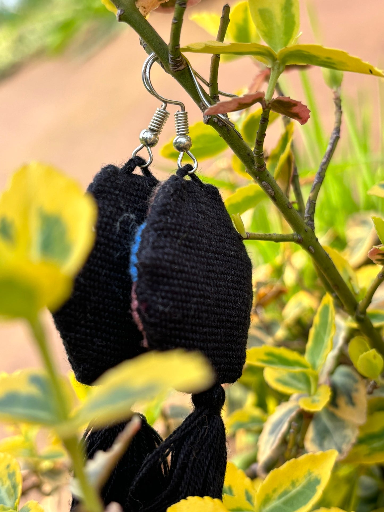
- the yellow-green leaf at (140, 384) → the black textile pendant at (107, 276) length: 3.9 centimeters.
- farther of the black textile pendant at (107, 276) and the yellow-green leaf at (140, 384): The black textile pendant.
